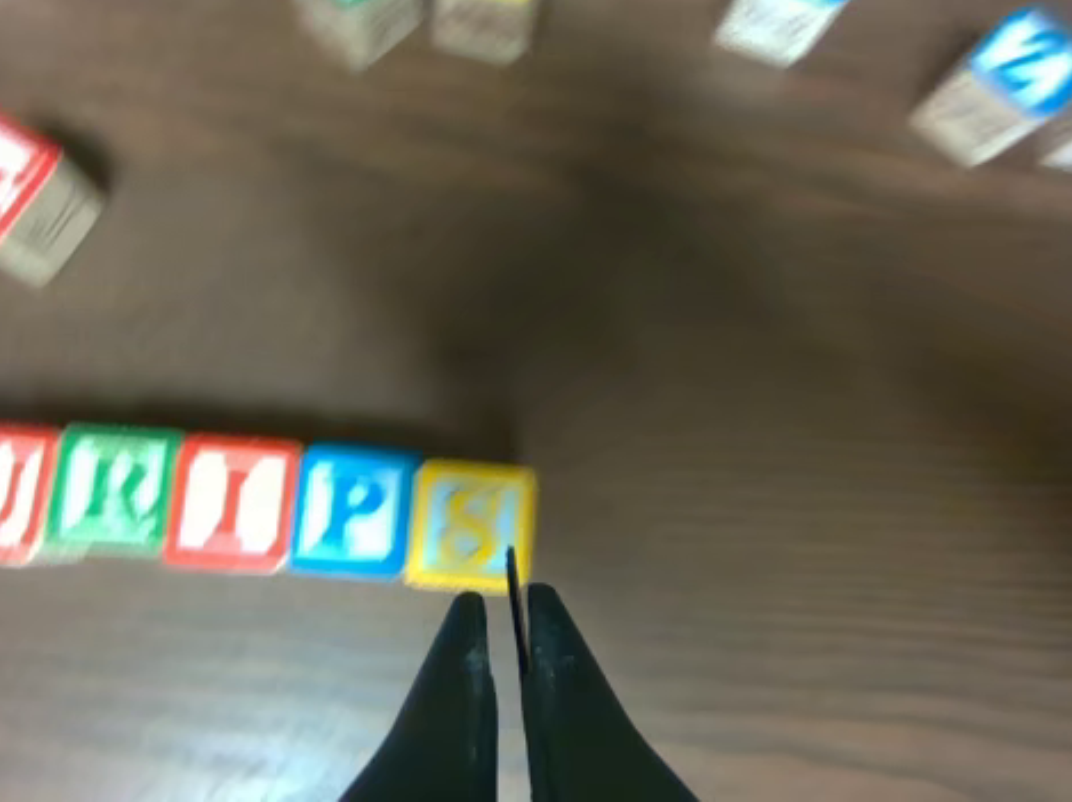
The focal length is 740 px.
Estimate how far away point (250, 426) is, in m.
0.219
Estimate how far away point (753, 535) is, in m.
0.224
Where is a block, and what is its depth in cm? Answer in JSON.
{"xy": [1, 193], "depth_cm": 19.7}
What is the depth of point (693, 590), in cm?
22.0
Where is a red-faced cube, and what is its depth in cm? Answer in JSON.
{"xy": [234, 471], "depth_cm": 18.7}
